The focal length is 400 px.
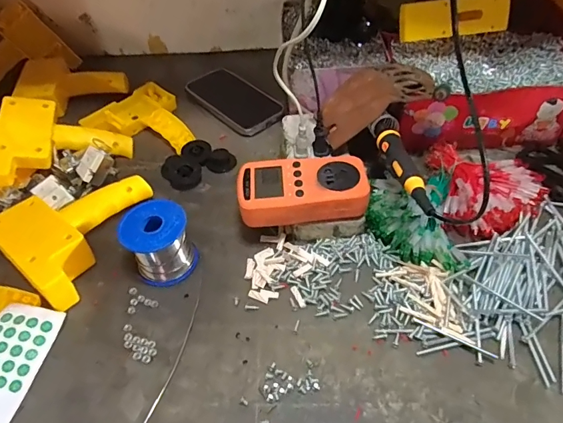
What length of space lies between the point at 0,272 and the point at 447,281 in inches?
17.89

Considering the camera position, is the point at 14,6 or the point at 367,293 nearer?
the point at 367,293

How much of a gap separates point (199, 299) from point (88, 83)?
16.14 inches

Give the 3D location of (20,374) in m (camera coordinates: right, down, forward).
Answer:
(-0.222, 0.138, 0.341)

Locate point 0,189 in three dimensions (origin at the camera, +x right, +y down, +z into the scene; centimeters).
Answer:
(-32.1, -2.5, 45.8)

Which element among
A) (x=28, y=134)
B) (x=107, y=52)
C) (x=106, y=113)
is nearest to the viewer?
(x=28, y=134)

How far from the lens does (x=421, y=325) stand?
362 millimetres

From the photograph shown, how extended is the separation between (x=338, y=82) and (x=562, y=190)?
0.283 meters

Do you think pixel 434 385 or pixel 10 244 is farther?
pixel 10 244

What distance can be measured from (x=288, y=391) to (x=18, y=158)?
0.397 meters

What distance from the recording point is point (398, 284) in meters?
0.389

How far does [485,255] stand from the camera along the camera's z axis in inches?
15.73

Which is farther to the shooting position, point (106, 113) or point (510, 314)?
point (106, 113)

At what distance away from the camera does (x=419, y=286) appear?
1.260ft

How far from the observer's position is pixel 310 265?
1.330 feet

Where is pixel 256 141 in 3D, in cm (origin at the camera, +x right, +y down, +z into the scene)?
(-3.5, -9.6, 55.3)

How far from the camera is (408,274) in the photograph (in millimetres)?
394

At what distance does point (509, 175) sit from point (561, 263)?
0.104 metres

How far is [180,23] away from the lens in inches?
26.35

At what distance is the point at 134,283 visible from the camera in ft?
1.326

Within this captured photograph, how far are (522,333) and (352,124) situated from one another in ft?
0.865

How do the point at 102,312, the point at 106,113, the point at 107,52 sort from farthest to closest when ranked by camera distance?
the point at 107,52 → the point at 106,113 → the point at 102,312

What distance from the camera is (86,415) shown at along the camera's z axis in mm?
324
